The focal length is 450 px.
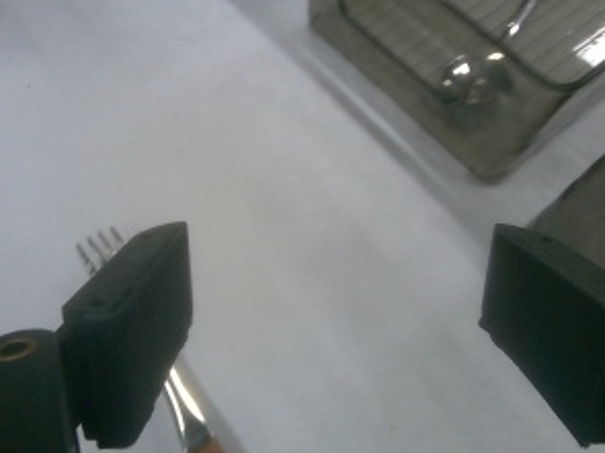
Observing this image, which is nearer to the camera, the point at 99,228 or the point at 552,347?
the point at 552,347

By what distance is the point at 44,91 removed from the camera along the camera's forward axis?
260 mm

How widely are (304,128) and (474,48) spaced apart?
9.9 centimetres

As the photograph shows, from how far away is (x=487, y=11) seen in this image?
269 millimetres

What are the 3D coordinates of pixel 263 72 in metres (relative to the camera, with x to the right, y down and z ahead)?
(-0.023, -0.090, 0.260)

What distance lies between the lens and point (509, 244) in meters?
0.09

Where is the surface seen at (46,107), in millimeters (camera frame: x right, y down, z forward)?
(-149, -69, 255)

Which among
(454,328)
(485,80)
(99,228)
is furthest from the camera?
(99,228)

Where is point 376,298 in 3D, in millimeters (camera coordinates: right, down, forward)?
(34, 33, 208)

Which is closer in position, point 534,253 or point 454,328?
point 534,253

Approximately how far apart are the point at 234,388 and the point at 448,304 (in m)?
0.10

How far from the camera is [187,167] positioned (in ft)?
0.78

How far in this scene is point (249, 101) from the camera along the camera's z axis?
0.827 ft

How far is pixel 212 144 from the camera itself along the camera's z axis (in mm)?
242

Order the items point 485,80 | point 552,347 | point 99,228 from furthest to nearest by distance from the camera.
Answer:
point 99,228, point 485,80, point 552,347

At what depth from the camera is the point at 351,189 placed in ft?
0.75

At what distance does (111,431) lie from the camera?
0.226 feet

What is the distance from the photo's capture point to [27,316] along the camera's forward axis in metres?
0.21

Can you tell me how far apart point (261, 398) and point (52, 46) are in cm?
24.6

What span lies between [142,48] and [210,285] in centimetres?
15.9

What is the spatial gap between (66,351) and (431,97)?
0.20 m

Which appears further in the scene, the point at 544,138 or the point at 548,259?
the point at 544,138

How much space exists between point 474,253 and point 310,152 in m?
0.10
